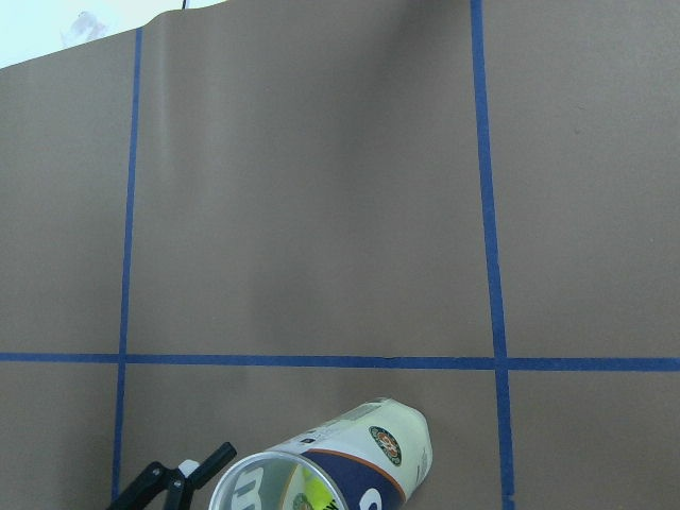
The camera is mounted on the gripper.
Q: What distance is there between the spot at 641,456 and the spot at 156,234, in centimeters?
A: around 49 cm
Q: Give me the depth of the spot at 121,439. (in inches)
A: around 21 in
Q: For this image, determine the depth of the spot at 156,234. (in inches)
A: around 21 in
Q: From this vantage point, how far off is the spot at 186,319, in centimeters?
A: around 52 cm
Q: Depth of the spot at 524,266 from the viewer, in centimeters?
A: around 40 cm
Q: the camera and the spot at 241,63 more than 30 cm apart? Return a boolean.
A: true
